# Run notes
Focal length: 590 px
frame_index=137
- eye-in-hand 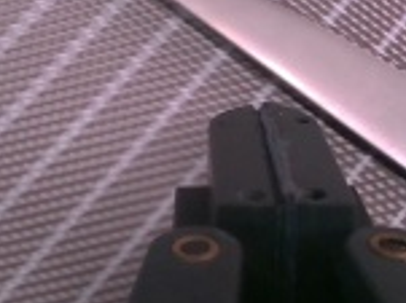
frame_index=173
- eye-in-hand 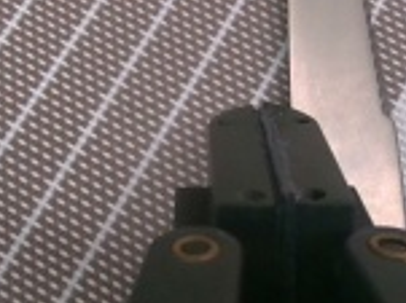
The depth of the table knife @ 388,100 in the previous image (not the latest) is 12 centimetres.
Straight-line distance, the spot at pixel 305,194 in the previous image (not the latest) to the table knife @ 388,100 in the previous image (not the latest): 5 centimetres.
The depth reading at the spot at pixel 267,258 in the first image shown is 8 centimetres.
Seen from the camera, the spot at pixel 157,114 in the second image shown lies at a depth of 14 centimetres.
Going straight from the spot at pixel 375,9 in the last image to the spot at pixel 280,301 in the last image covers 9 centimetres.
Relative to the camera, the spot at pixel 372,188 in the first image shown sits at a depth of 12 centimetres.
